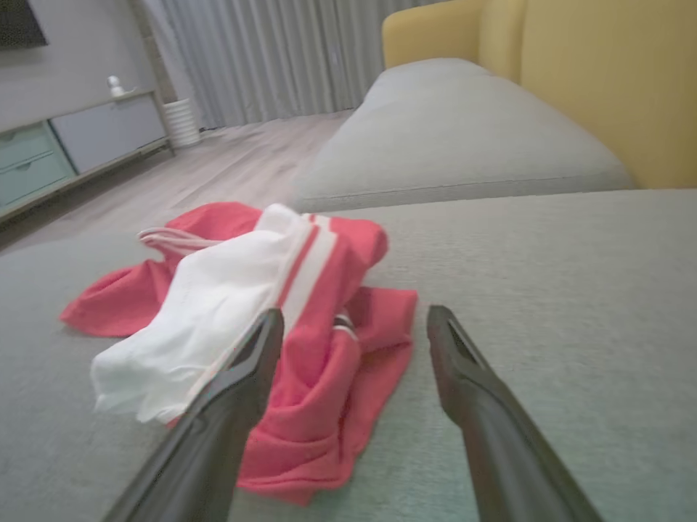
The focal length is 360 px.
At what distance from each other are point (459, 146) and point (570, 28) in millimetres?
550

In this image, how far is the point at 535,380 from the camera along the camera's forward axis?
0.17 m

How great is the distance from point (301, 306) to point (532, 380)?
0.12 meters

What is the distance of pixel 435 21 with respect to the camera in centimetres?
240.6

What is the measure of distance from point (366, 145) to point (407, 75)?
1186 millimetres

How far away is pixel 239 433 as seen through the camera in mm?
74

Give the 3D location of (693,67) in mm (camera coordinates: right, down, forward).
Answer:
(433, -245, 444)

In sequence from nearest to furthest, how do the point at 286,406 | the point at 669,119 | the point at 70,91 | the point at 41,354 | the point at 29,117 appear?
the point at 286,406, the point at 41,354, the point at 669,119, the point at 29,117, the point at 70,91

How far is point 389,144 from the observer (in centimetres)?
67.6

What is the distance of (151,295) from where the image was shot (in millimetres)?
265

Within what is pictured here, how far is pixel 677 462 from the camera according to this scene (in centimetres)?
13.0

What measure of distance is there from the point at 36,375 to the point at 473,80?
132.3 centimetres

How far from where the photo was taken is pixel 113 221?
176.7 cm

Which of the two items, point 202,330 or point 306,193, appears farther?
point 306,193

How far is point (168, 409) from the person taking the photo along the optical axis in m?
0.15

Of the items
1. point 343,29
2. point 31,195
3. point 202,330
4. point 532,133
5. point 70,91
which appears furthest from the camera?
point 343,29

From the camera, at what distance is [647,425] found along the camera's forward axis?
14.4 cm

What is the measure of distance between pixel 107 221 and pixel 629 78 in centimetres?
203.9

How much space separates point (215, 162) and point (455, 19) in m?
1.81

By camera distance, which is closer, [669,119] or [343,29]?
[669,119]

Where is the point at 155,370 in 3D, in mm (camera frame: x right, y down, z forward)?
(-86, 49, 155)

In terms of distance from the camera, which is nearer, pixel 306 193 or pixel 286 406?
pixel 286 406

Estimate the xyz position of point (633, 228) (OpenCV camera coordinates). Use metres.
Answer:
(0.225, -0.026, 0.280)
